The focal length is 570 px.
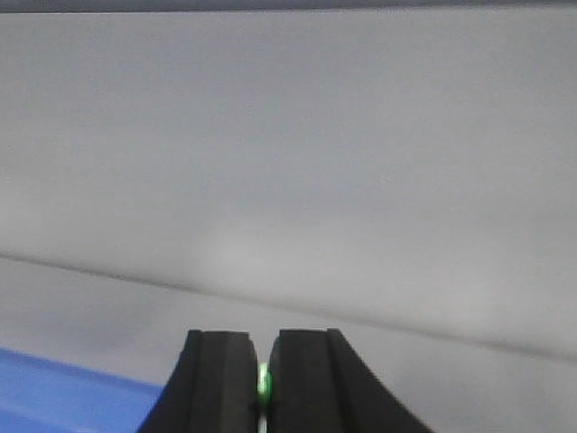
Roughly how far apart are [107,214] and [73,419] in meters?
0.267

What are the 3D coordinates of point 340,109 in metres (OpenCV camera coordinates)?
(0.042, -0.087, 0.473)

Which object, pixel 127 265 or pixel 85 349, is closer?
pixel 85 349

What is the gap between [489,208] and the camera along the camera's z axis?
45.4 centimetres

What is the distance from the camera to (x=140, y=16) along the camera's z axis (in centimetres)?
51.2

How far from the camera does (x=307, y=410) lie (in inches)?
3.47

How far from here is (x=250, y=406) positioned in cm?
8.9

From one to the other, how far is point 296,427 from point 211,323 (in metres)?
0.432

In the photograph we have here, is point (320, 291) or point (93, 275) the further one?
point (93, 275)

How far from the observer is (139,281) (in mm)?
590

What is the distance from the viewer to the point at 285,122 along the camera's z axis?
1.611 feet

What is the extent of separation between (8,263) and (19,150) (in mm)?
123

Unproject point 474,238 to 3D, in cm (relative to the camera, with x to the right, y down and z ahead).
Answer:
(14.6, 1.7, 46.3)

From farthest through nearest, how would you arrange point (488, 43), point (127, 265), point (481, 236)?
1. point (127, 265)
2. point (481, 236)
3. point (488, 43)

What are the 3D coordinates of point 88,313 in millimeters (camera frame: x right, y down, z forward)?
(-180, 88, 513)

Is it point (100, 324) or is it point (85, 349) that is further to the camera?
point (100, 324)

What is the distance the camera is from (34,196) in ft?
2.003

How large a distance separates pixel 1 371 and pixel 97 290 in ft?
0.632

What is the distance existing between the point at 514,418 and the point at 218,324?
0.243 meters

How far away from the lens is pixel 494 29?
421mm

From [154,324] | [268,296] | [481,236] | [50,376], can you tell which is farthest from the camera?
[268,296]

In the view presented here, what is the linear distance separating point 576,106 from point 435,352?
20.9 cm

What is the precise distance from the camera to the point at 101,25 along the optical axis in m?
0.527
